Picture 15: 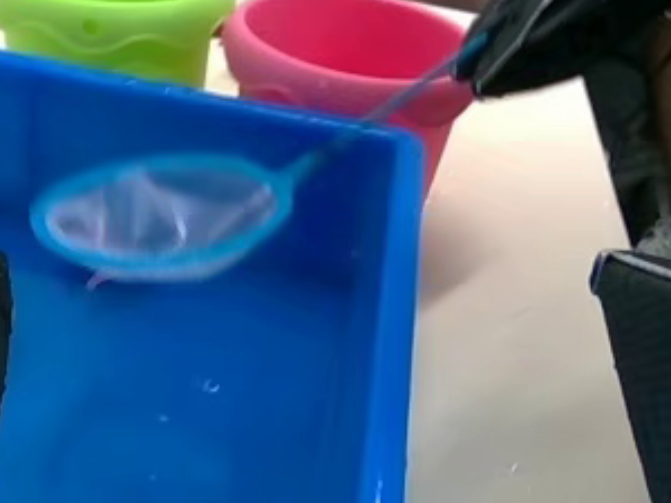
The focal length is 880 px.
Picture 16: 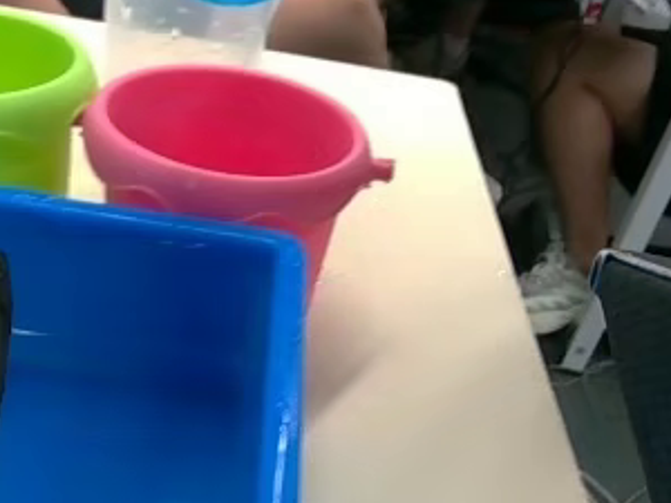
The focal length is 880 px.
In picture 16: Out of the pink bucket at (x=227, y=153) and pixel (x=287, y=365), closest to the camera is pixel (x=287, y=365).
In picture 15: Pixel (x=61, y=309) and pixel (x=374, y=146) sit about 0.128 m from each other.
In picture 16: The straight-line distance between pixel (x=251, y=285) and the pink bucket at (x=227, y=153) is 0.098 m.
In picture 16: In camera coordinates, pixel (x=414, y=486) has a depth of 0.321 m.
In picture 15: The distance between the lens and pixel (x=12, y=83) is 0.330 m.
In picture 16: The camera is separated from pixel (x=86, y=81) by 0.340 m.
